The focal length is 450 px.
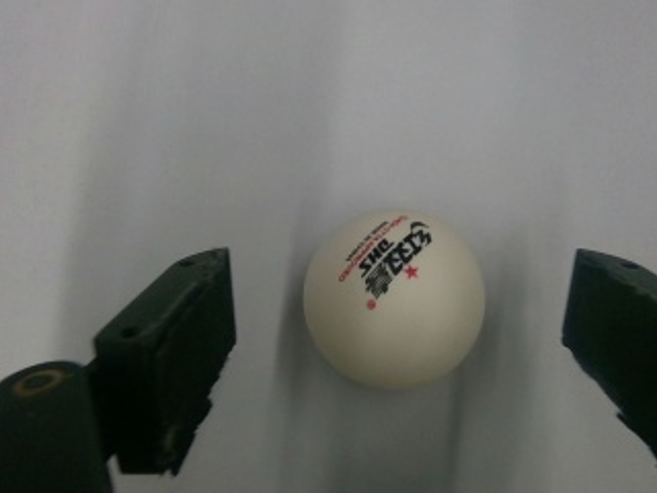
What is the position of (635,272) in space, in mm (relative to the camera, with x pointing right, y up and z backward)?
(55, -5, -75)

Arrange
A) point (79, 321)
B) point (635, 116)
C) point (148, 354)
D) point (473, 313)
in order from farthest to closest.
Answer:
point (79, 321) → point (635, 116) → point (473, 313) → point (148, 354)

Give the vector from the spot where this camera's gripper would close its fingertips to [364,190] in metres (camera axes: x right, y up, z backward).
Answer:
(-0.008, 0.024, -0.015)

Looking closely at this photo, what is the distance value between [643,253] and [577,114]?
4.2 centimetres

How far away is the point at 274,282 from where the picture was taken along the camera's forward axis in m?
0.129

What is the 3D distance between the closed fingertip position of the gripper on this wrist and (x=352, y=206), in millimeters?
27

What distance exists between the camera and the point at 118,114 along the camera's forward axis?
0.142m

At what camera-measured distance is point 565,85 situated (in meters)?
0.121

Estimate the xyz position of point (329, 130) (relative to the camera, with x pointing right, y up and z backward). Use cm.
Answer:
(0.1, 3.4, -13.1)

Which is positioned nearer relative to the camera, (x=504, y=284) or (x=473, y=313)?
(x=473, y=313)

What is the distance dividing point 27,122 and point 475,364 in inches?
6.07

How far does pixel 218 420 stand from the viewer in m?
0.129

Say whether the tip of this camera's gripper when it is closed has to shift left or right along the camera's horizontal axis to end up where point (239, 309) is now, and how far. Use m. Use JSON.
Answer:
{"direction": "left", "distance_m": 0.044}

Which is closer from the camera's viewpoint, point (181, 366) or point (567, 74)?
point (181, 366)

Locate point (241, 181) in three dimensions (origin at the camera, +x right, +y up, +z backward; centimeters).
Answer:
(-2.5, 1.9, -13.4)

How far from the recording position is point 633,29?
119 millimetres

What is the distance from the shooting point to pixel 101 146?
141 millimetres

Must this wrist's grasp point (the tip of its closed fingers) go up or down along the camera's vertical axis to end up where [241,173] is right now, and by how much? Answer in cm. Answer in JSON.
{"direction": "up", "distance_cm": 2.9}

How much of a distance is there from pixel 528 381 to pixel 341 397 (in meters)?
0.051

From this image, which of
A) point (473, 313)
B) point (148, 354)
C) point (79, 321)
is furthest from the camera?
point (79, 321)

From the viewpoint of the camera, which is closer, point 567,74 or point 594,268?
point 594,268

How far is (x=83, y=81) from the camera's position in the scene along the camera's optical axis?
144 mm

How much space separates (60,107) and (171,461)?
123 mm

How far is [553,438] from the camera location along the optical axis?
114mm

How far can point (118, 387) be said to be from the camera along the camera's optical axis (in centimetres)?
6.5

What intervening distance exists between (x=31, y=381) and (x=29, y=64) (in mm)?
126

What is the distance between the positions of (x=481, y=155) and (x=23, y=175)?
139mm
